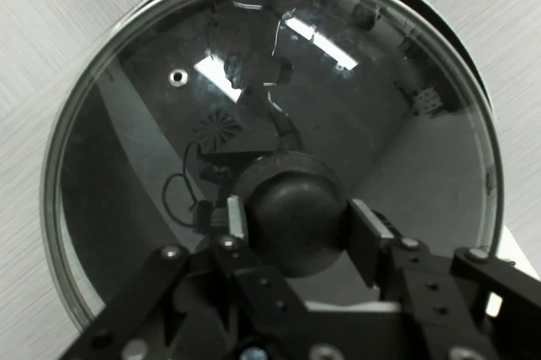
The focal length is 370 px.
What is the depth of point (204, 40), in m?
0.205
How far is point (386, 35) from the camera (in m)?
0.208
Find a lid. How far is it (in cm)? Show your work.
Pixel: (223, 81)
Endpoints: (44, 177), (484, 92)
Size in the image = sqrt((484 - 44)^2 + (177 - 92)^2) = 448 px
Physical size ≈ 25.3 cm
Distance from the camera = focal length * physical size / size in the image = 370 * 25.3 / 448 = 20.9 cm
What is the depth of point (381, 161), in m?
0.215
